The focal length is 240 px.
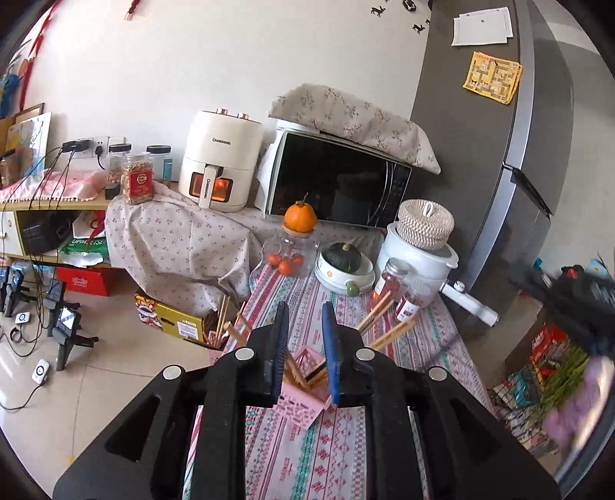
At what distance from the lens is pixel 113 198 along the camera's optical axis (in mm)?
570

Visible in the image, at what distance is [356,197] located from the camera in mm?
742

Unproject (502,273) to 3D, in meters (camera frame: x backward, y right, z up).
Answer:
(-0.740, 0.817, -0.092)

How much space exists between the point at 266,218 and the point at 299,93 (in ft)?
1.267

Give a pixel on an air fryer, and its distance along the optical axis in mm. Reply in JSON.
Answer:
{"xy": [218, 169], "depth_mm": 621}

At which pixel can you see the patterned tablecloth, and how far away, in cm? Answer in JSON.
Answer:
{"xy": [307, 443], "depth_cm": 26.6}

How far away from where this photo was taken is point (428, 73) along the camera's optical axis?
0.776 m

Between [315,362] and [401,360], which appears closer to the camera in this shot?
[315,362]

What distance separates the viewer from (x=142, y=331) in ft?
2.178

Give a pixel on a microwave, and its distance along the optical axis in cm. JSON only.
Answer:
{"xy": [338, 185], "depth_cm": 70.0}

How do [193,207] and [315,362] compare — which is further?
[193,207]

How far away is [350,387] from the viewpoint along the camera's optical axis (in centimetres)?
6.6

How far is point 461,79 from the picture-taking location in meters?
0.617

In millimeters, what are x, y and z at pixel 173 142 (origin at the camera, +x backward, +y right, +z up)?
(-743, -519, 420)

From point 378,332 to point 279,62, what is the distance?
0.992 meters

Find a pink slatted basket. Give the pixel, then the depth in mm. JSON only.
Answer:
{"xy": [304, 356], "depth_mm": 323}

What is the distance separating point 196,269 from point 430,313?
0.733 m

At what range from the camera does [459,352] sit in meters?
0.500

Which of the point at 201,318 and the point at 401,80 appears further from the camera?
the point at 401,80

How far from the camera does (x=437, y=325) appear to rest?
1.940 feet

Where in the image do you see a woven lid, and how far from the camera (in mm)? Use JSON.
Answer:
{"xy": [424, 224], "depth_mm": 537}

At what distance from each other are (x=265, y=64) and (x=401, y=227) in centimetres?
78.6

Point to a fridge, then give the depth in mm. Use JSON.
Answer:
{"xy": [499, 154], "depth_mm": 545}
